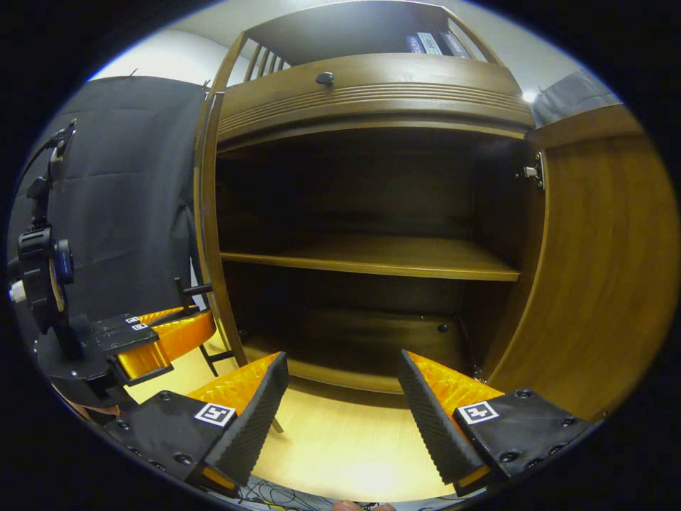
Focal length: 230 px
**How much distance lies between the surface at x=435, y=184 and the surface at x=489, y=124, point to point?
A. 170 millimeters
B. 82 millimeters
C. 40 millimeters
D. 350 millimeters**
D

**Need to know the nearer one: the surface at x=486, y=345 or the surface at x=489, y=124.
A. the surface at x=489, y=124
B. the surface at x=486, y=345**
A

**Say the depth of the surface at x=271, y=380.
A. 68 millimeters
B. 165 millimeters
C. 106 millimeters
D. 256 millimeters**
C

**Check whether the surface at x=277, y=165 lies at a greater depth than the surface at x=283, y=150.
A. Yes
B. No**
A

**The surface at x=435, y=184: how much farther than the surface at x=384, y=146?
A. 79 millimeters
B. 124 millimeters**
B

